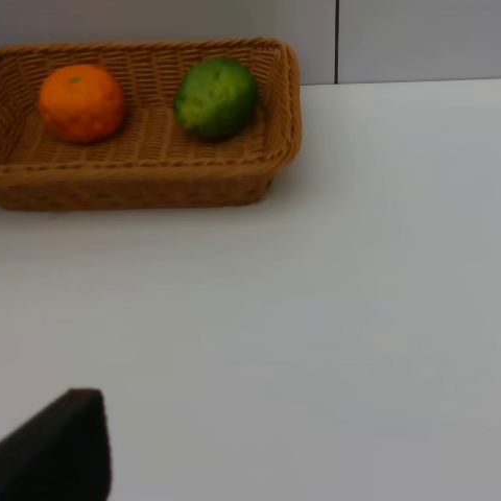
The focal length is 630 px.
What's the lateral misalignment of the tan basket at <152, 166> relative to the jaws?
1. left: 12.2 centimetres
2. right: 12.2 centimetres
1
I need the approach-axis distance from the fingertips to the tan basket at <152, 166>.
1. 406.1 centimetres
2. 184.6 centimetres
3. 38.2 centimetres
4. 84.0 centimetres
3
